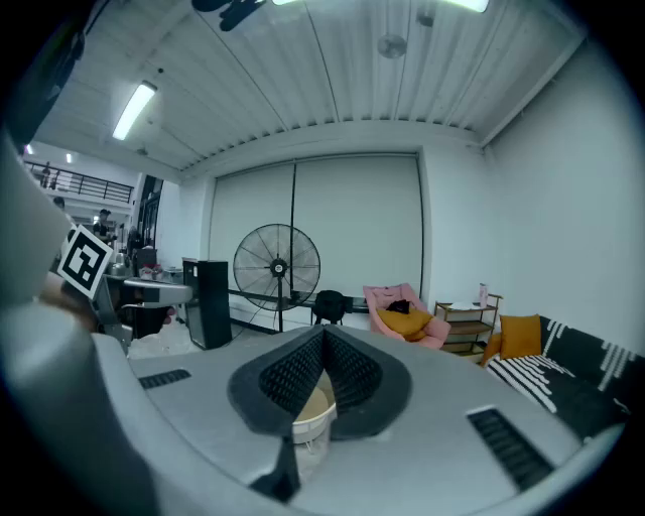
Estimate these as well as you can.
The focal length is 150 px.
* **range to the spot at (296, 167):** 2251 millimetres.
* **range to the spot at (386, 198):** 1907 millimetres.
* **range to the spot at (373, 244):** 1939 millimetres.
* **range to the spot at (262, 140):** 2093 millimetres.
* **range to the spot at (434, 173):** 1556 millimetres.
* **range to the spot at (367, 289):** 1569 millimetres.
